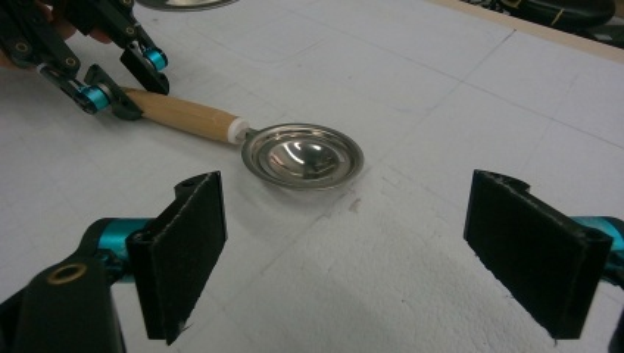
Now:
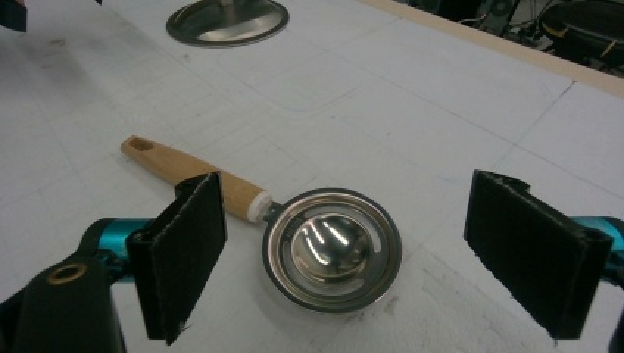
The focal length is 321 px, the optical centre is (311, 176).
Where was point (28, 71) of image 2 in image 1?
out of view
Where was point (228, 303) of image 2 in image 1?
hidden
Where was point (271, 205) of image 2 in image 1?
[248, 131]
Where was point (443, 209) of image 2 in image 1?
[399, 133]
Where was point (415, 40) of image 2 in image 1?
[374, 0]
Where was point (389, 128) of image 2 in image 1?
[351, 72]
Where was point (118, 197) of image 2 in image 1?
[102, 139]
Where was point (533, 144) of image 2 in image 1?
[477, 81]
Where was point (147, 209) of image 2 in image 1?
[131, 146]
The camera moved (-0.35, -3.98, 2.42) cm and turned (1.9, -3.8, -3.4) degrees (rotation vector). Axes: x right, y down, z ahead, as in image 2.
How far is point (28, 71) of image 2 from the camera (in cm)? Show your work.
Same point in image 1: out of view, so can't triangulate
Estimated depth ≈ 31.3 cm
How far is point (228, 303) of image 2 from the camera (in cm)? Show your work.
Same point in image 1: hidden, so can't triangulate
Estimated depth ≈ 15.9 cm
